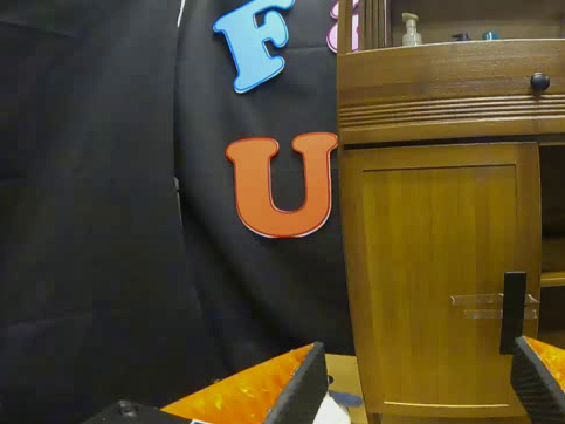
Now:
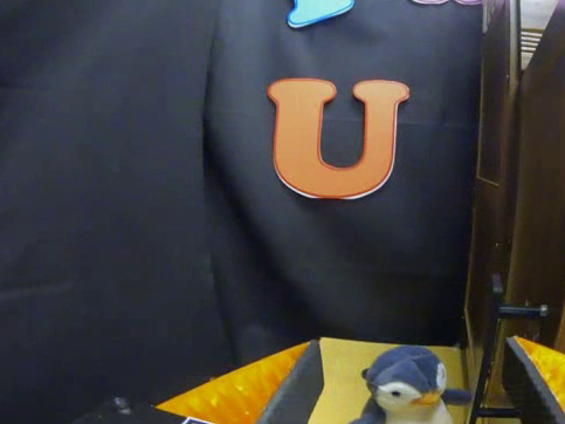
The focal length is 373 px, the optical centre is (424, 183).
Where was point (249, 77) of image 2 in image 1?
[210, 141]
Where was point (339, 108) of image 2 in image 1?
[283, 161]
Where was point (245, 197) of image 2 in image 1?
[219, 239]
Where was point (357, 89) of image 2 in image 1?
[295, 143]
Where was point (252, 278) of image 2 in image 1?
[235, 302]
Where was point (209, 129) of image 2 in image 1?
[184, 187]
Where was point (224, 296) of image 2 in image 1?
[215, 317]
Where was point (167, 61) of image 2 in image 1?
[140, 140]
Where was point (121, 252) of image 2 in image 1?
[127, 289]
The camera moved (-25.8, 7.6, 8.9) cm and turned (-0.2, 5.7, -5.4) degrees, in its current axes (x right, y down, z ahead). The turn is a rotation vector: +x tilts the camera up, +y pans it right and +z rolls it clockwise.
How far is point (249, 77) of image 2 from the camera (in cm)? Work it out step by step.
Same point in image 1: (210, 141)
Lens distortion: too large to triangulate
Depth by eye: about 71.9 cm
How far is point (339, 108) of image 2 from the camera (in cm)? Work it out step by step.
Same point in image 1: (283, 161)
Lens distortion: too large to triangulate
Depth by eye: about 77.3 cm
